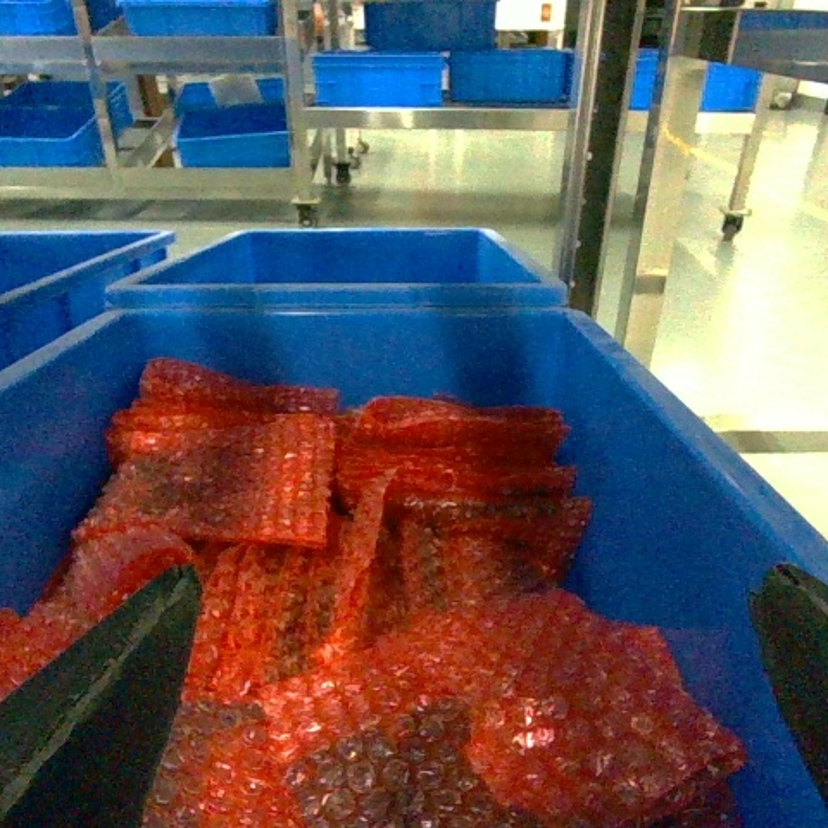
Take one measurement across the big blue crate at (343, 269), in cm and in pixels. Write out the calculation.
Physical size ≈ 34.8 cm
Edge pixels: (147, 269), (544, 269)
Apparent size = 544 − 147 = 397 px
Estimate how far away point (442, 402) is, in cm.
44.1
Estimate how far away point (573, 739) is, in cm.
22.1
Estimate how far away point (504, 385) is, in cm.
52.6
